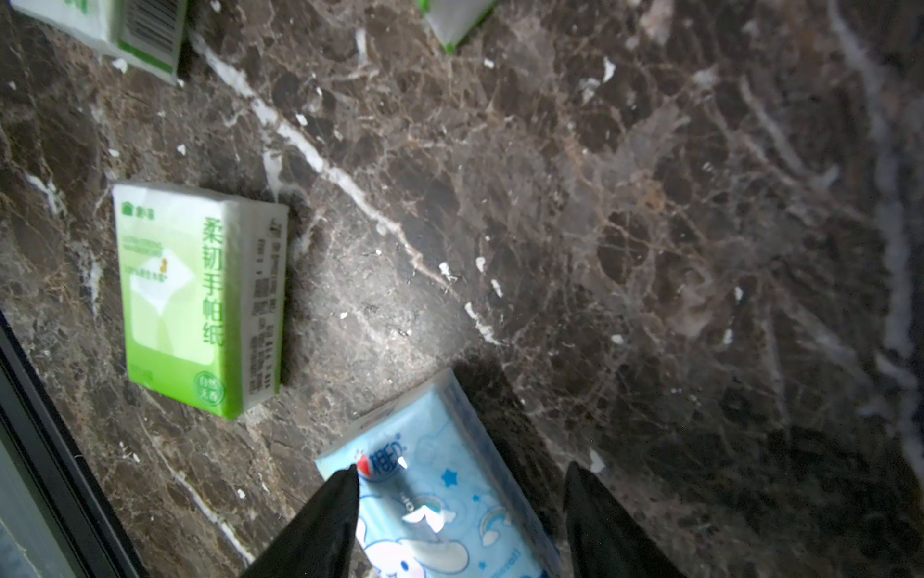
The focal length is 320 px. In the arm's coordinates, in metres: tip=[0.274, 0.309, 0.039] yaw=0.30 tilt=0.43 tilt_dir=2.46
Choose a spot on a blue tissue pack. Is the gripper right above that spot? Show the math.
Blue tissue pack: at (440, 479)
Where the gripper would land: (461, 477)
Gap right in the picture ≈ -0.007 m
Gap up in the picture ≈ -0.002 m
Picture right, in the arm's axes = (cos(yaw), sin(yaw)) = (cos(0.30), sin(0.30)) = (0.955, 0.296)
Picture up, in the arm's axes = (-sin(yaw), cos(yaw)) = (-0.296, 0.955)
Move = gap right * picture right + gap up * picture up = -0.007 * (0.955, 0.296) + (-0.002) * (-0.296, 0.955) = (-0.006, -0.004) m
Target = tip + move = (0.274, 0.309) + (-0.006, -0.004) = (0.268, 0.305) m
Length of the move = sqrt((-0.006)^2 + (-0.004)^2) = 0.007 m
Lined up (within 0.02 m)? 0.007 < 0.02, so yes
